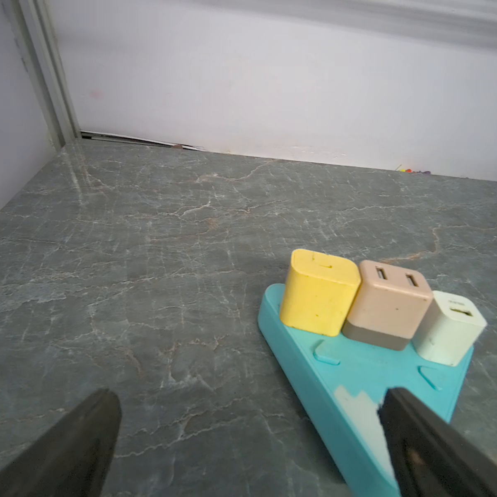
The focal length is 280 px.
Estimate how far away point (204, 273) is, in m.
0.258
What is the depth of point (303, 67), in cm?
38.2
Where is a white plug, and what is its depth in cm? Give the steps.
Location: (453, 325)
Edge pixels: (436, 362), (464, 297)
Size in pixels = sqrt((464 - 436)^2 + (362 - 297)^2) = 71 px
Actual size: about 4.2 cm
Distance = focal length * actual size / size in pixels = 280 * 4.2 / 71 = 16.6 cm
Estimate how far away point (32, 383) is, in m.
0.182
